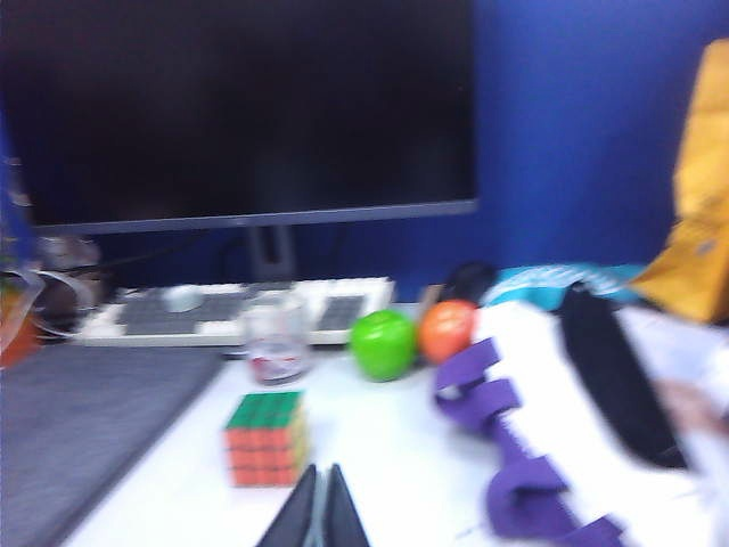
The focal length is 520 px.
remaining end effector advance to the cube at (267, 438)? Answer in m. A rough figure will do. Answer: 0.23 metres or so.
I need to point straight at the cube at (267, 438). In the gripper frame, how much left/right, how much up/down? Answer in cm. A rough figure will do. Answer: Move the gripper 8 centimetres left and 26 centimetres down.
